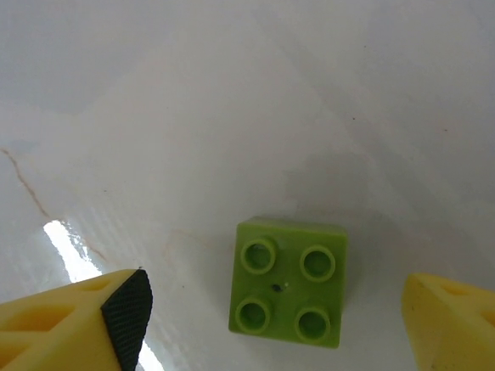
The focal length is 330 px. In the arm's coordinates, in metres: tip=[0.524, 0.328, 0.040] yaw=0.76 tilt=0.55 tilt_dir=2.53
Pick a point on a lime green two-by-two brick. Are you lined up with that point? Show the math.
Lime green two-by-two brick: pixel (289, 282)
Going straight down, the gripper lands at: (274, 286)
Offset right in the image ≈ 0.004 m
Offset up in the image ≈ 0.002 m
Image right, in the arm's axes = (cos(yaw), sin(yaw)) = (cos(0.76), sin(0.76)) = (0.725, 0.689)
Image up, in the arm's axes = (-sin(yaw), cos(yaw)) = (-0.689, 0.725)
Move = offset right × image right + offset up × image up = 0.004 × (0.725, 0.689) + 0.002 × (-0.689, 0.725) = (0.002, 0.004) m
New position = tip + move = (0.524, 0.328) + (0.002, 0.004) = (0.526, 0.332) m
Distance to move = √(0.002² + 0.004²) = 0.004 m
Lined up (within 0.02 m)? 0.004 < 0.02, so yes
